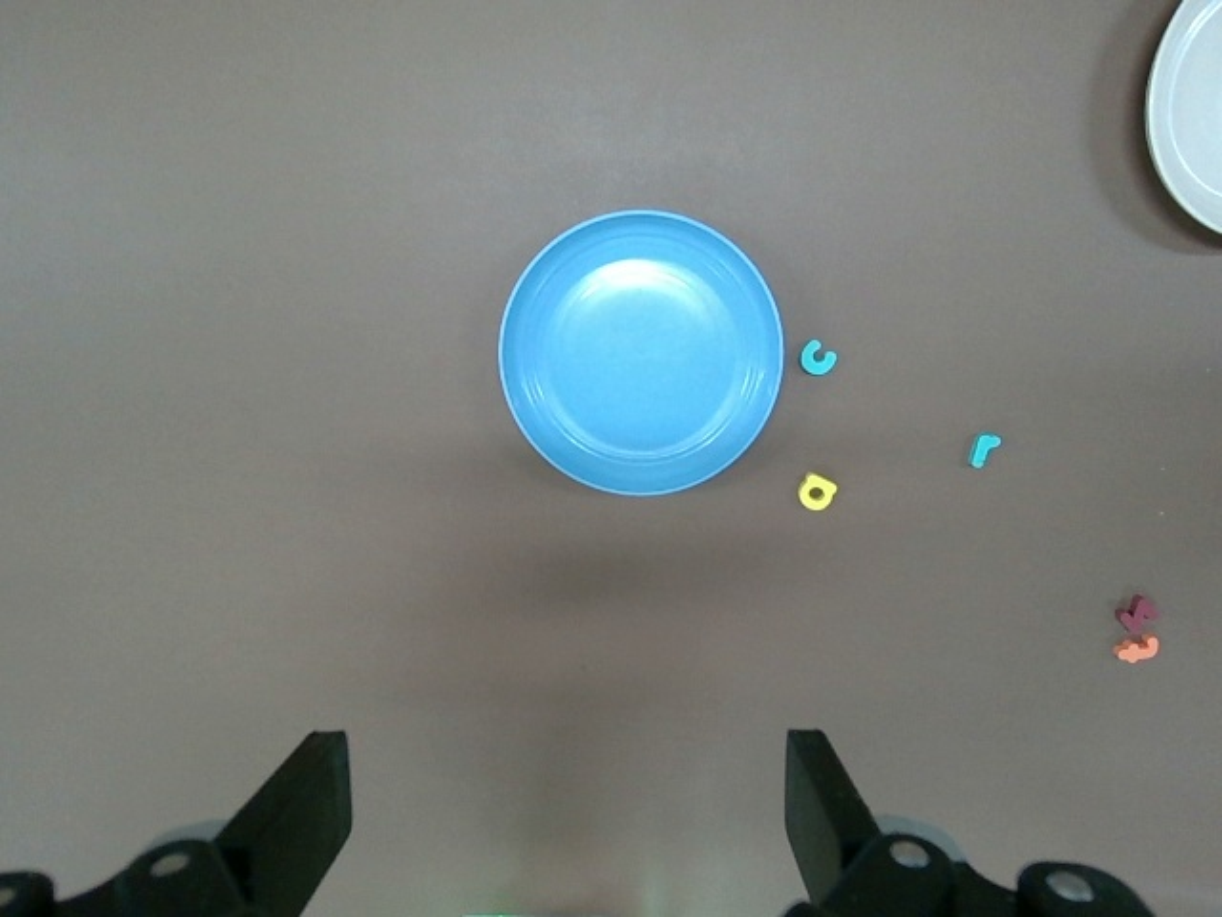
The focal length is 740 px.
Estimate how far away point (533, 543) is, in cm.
57.7
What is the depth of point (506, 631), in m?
0.596
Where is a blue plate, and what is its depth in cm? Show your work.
Location: (642, 354)
Endpoints: (499, 353), (783, 353)
Size in the image = 783 − 499 = 284 px
Real size ≈ 20.0 cm
Depth = focal length × real size / size in the image = 740 × 20.0 / 284 = 52.1 cm
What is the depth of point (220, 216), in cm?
52.4
